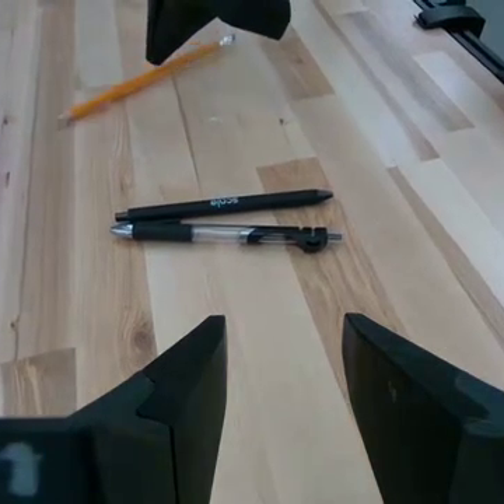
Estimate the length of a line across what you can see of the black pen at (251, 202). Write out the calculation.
True span ≈ 14.5 cm
Edges: (115, 217), (332, 194)
Apparent span = √((332 - 115)² + (217 - 194)²) = 218 px
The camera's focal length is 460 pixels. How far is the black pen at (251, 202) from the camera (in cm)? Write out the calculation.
Distance = focal length × true span / apparent span = 460 × 14.5 / 218 = 30.6 cm
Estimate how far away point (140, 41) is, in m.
0.459
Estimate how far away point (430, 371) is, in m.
0.076
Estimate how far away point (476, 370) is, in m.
0.232
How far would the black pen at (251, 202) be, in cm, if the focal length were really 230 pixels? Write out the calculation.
Distance = focal length × true span / apparent span = 230 × 14.5 / 218 = 15.3 cm
